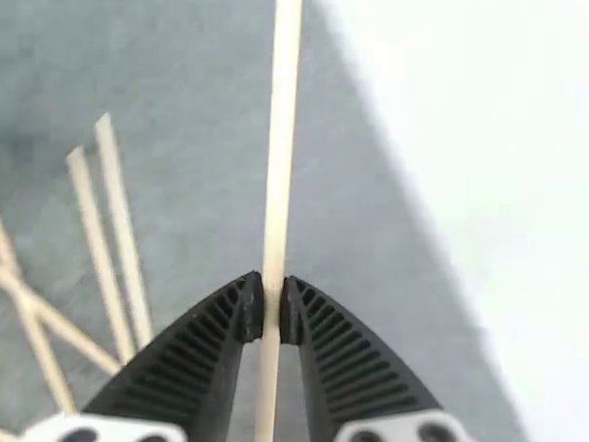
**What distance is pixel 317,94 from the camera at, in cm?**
41.1cm.

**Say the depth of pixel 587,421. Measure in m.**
0.441m.

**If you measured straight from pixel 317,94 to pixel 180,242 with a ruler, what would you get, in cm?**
19.2cm.

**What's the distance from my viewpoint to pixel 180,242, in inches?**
13.0in.

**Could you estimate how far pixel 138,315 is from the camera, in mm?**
309mm.

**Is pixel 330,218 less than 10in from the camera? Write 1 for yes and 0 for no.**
0

